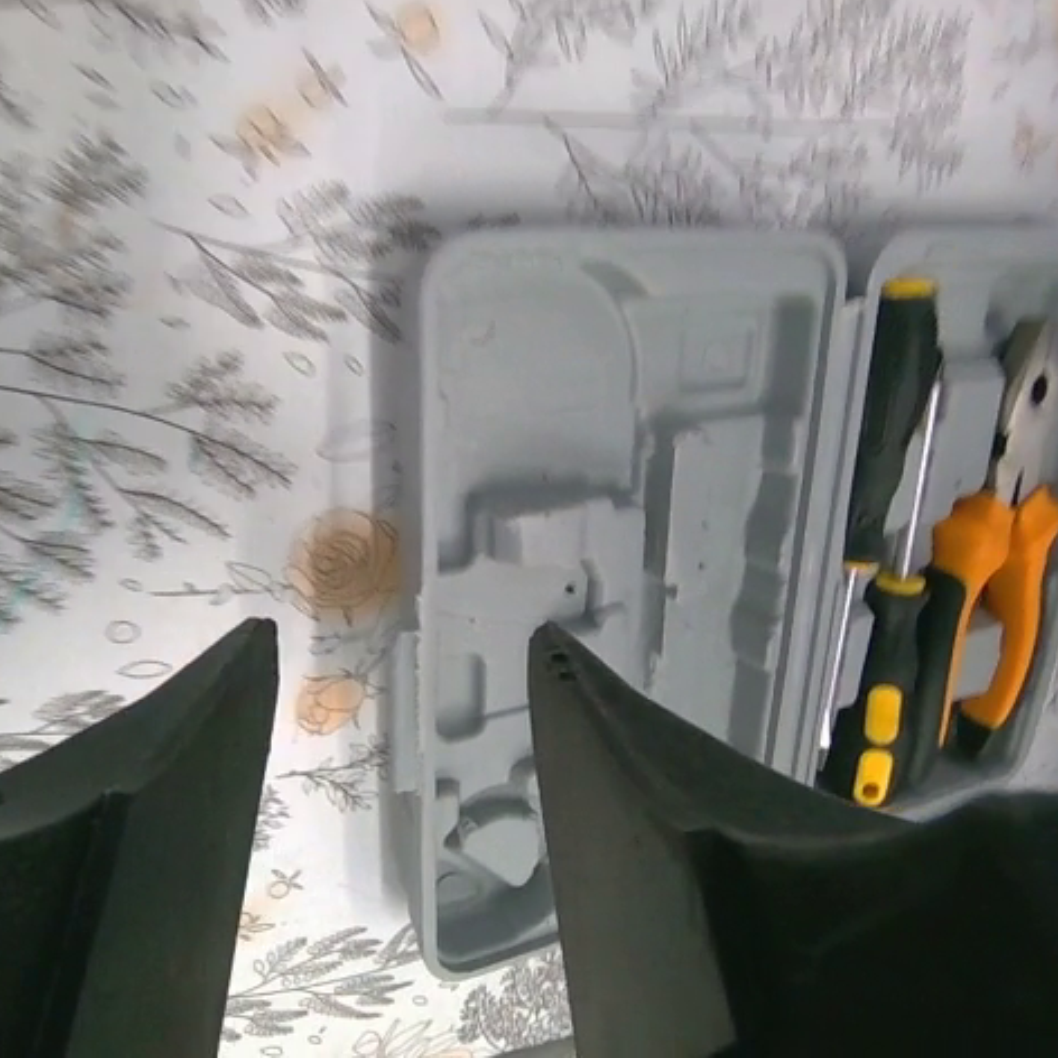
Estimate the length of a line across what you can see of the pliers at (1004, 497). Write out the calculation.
Actual size ≈ 14.1 cm
Edges: (955, 713), (1046, 320)
Apparent size = √((1046 − 955)² + (713 − 320)²) = 403 px
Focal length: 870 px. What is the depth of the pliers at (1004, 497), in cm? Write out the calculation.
Distance from the camera = focal length × actual size / apparent size = 870 × 14.1 / 403 = 30.4 cm
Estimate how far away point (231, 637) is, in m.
0.134
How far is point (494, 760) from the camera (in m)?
0.240
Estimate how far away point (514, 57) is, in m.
0.198
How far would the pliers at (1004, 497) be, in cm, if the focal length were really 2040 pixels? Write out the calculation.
Distance from the camera = focal length × actual size / apparent size = 2040 × 14.1 / 403 = 71.4 cm
